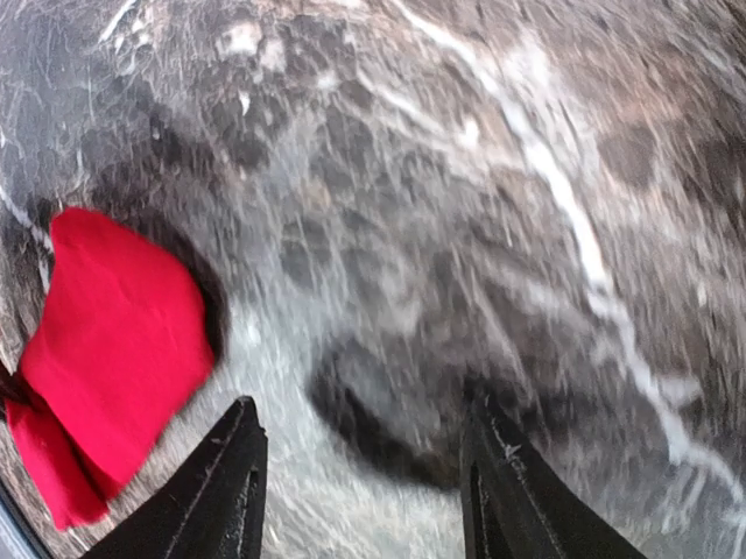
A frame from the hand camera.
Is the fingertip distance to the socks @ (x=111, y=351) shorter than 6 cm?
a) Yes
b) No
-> b
